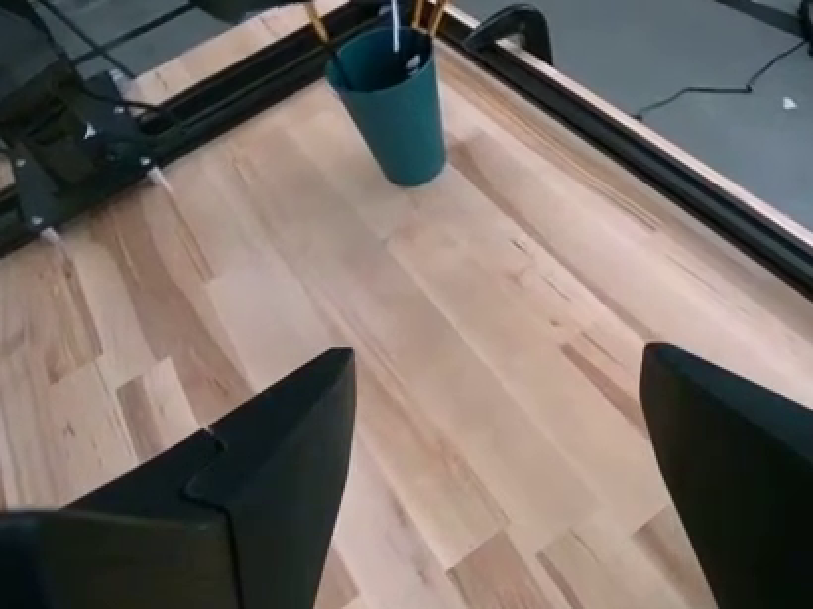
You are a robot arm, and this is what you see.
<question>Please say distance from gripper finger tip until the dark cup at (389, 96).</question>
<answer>37.0 cm</answer>
